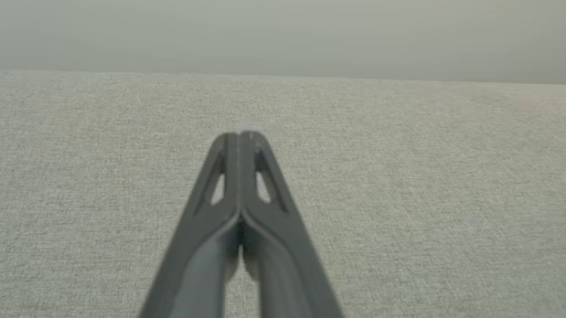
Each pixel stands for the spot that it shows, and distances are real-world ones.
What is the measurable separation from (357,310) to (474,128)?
24.6cm

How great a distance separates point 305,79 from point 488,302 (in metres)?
0.287

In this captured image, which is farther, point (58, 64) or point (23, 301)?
point (58, 64)

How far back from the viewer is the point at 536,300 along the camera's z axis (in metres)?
0.282

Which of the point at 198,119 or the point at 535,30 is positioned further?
the point at 535,30

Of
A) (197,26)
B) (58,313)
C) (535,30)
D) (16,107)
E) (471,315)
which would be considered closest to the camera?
(58,313)

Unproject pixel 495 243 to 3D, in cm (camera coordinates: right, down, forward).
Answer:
(13.6, 5.4, 31.2)

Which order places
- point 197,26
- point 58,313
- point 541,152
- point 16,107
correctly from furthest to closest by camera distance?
point 197,26 → point 541,152 → point 16,107 → point 58,313

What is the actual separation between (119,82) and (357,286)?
296 mm

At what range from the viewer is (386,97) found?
0.470 metres

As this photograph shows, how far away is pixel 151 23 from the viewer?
64.5 centimetres

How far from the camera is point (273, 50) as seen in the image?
0.701 metres

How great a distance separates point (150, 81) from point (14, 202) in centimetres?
19.8

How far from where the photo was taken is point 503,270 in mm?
295

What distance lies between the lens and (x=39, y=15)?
0.615m

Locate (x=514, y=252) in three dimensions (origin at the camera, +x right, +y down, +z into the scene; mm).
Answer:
(146, 59, 309)

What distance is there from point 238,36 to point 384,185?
0.420m

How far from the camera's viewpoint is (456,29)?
71.5cm

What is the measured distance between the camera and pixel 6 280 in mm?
229

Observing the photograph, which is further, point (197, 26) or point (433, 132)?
point (197, 26)

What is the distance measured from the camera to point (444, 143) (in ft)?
1.309

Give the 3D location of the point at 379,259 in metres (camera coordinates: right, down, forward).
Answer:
(0.057, 0.060, 0.285)

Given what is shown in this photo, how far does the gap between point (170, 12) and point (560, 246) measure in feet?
1.792
